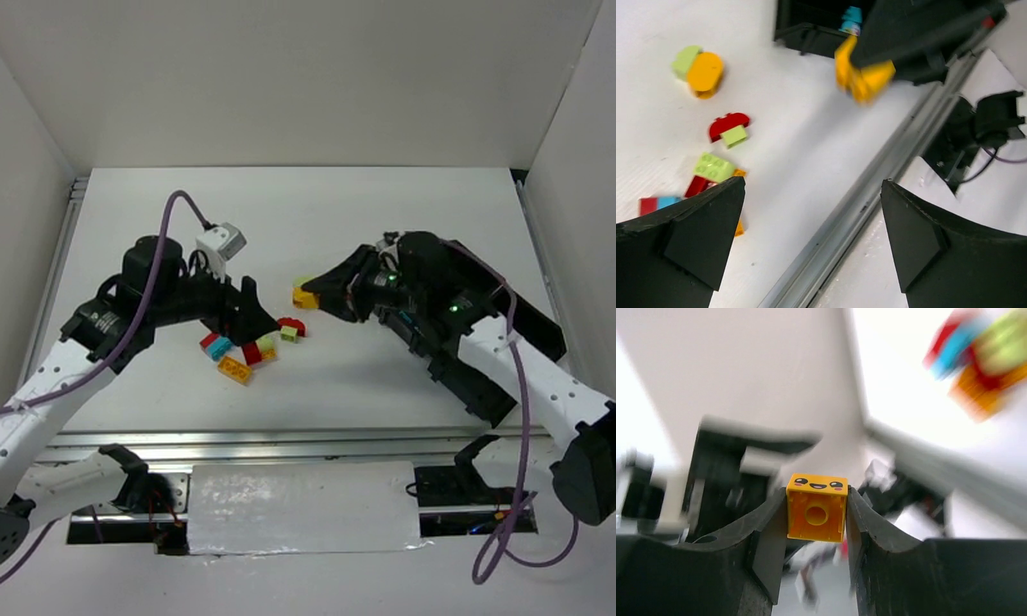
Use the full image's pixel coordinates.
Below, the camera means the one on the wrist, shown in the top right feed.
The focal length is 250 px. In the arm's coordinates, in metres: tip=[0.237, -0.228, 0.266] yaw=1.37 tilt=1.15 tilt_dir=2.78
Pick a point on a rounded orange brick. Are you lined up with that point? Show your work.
Rounded orange brick: pixel (704, 70)
Going straight down, the gripper lands at: (759, 204)
Error right in the picture ≈ -0.094 m
Error up in the picture ≈ 0.183 m
Picture right, in the arm's axes = (cos(yaw), sin(yaw)) = (cos(1.37), sin(1.37)) = (0.199, 0.980)
Picture up, in the arm's axes = (-sin(yaw), cos(yaw)) = (-0.980, 0.199)
Move = error right · picture right + error up · picture up = -0.094 · (0.199, 0.980) + 0.183 · (-0.980, 0.199) = (-0.198, -0.056) m
New position = tip + move = (0.237, -0.228) + (-0.198, -0.056) = (0.039, -0.284) m
Length of the move = √((-0.198)² + (-0.056)²) = 0.206 m
Lined up (within 0.02 m)? 0.206 ≥ 0.02, so no
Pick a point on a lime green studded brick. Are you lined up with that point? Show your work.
Lime green studded brick: pixel (713, 167)
Going straight down, the gripper lands at: (759, 204)
Error right in the picture ≈ -0.067 m
Error up in the picture ≈ 0.044 m
Picture right, in the arm's axes = (cos(yaw), sin(yaw)) = (cos(1.37), sin(1.37)) = (0.199, 0.980)
Picture up, in the arm's axes = (-sin(yaw), cos(yaw)) = (-0.980, 0.199)
Move = error right · picture right + error up · picture up = -0.067 · (0.199, 0.980) + 0.044 · (-0.980, 0.199) = (-0.056, -0.057) m
New position = tip + move = (0.237, -0.228) + (-0.056, -0.057) = (0.181, -0.285) m
Length of the move = √((-0.056)² + (-0.057)²) = 0.080 m
Lined up (within 0.02 m)? 0.080 ≥ 0.02, so no
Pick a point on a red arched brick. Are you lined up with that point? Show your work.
Red arched brick: pixel (728, 122)
Going straight down, the gripper lands at: (759, 204)
Error right in the picture ≈ -0.055 m
Error up in the picture ≈ 0.112 m
Picture right, in the arm's axes = (cos(yaw), sin(yaw)) = (cos(1.37), sin(1.37)) = (0.199, 0.980)
Picture up, in the arm's axes = (-sin(yaw), cos(yaw)) = (-0.980, 0.199)
Move = error right · picture right + error up · picture up = -0.055 · (0.199, 0.980) + 0.112 · (-0.980, 0.199) = (-0.121, -0.032) m
New position = tip + move = (0.237, -0.228) + (-0.121, -0.032) = (0.116, -0.260) m
Length of the move = √((-0.121)² + (-0.032)²) = 0.125 m
Lined up (within 0.02 m)? 0.125 ≥ 0.02, so no
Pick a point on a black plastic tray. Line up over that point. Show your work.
Black plastic tray: pixel (803, 28)
Going straight down, the gripper lands at: (759, 204)
Error right in the picture ≈ 0.037 m
Error up in the picture ≈ 0.261 m
Picture right, in the arm's axes = (cos(yaw), sin(yaw)) = (cos(1.37), sin(1.37)) = (0.199, 0.980)
Picture up, in the arm's axes = (-sin(yaw), cos(yaw)) = (-0.980, 0.199)
Move = error right · picture right + error up · picture up = 0.037 · (0.199, 0.980) + 0.261 · (-0.980, 0.199) = (-0.248, 0.088) m
New position = tip + move = (0.237, -0.228) + (-0.248, 0.088) = (-0.011, -0.140) m
Length of the move = √((-0.248)² + 0.088²) = 0.263 m
Lined up to begin with (within 0.02 m)? 0.263 ≥ 0.02, so no
